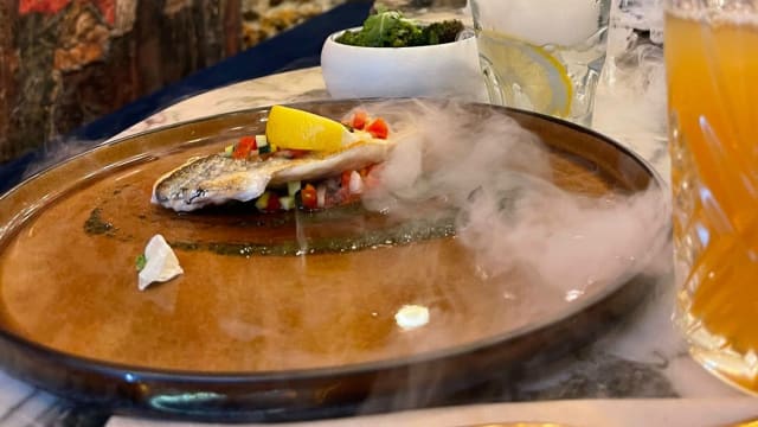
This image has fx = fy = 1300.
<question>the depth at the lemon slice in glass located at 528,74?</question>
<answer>roughly 77.6 cm</answer>
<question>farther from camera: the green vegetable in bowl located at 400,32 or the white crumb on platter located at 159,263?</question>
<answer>the green vegetable in bowl</answer>
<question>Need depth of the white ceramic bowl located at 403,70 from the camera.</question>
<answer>roughly 82.2 cm</answer>
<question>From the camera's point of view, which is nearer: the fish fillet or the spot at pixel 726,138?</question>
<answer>the spot at pixel 726,138</answer>
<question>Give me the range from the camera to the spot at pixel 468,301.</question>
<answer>roughly 56.9 cm</answer>
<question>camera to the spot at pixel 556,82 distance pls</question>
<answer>roughly 77.1 cm</answer>
